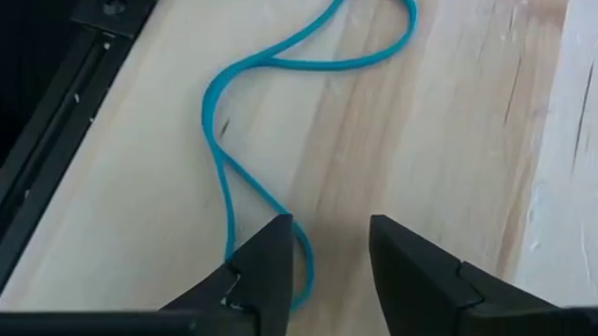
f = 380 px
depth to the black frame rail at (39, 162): 121 millimeters
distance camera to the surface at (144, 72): 129 millimeters
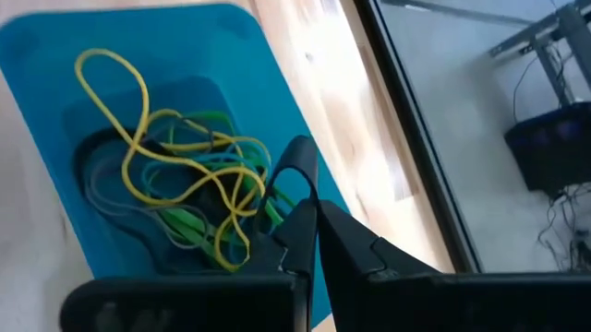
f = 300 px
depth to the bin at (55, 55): 139 millimeters
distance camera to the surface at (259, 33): 184 millimeters
